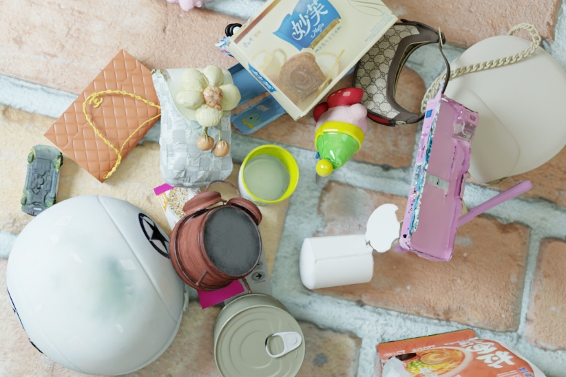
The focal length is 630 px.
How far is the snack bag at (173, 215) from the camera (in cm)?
94.0
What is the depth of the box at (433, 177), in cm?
87.1
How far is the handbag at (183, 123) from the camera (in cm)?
89.5
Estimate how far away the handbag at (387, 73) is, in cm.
96.6
